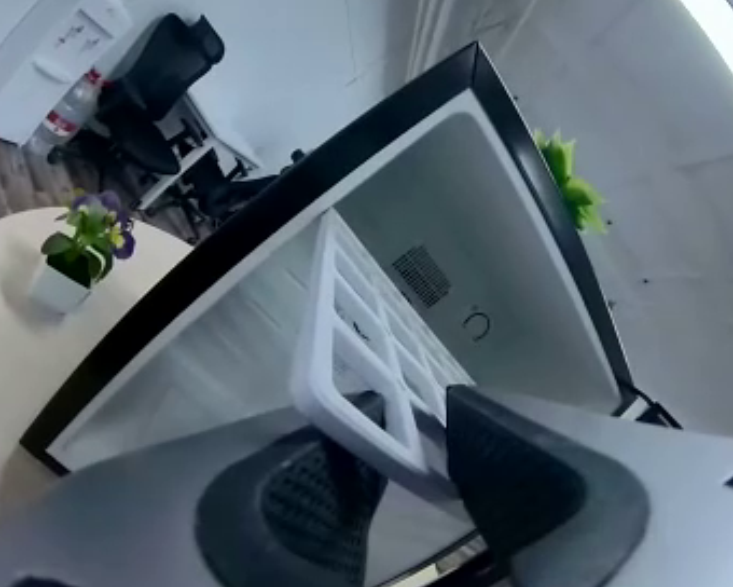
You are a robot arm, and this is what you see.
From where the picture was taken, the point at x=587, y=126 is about 273 cm away.
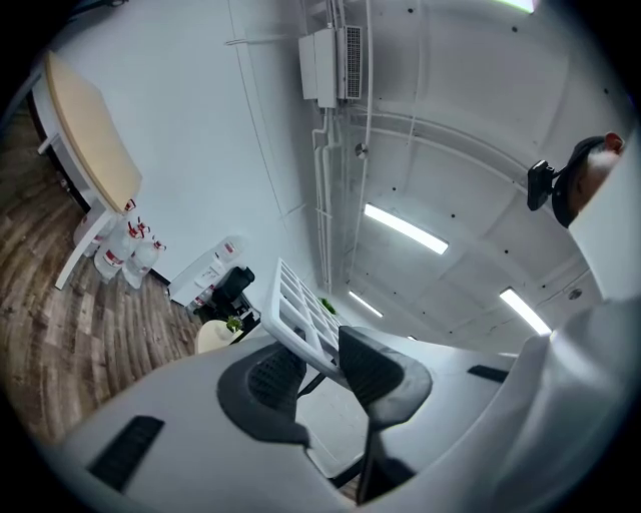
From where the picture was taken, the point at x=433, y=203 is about 203 cm away.
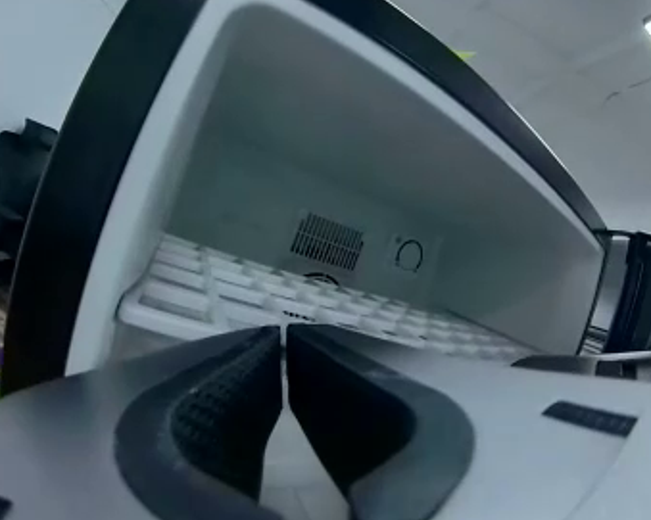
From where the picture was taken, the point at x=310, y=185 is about 30 cm away.
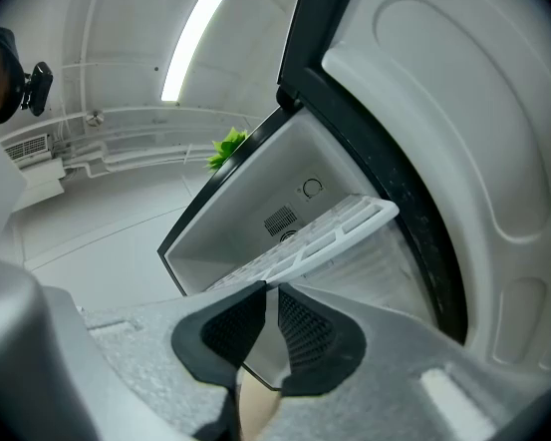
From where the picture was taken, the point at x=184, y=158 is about 191 cm away.
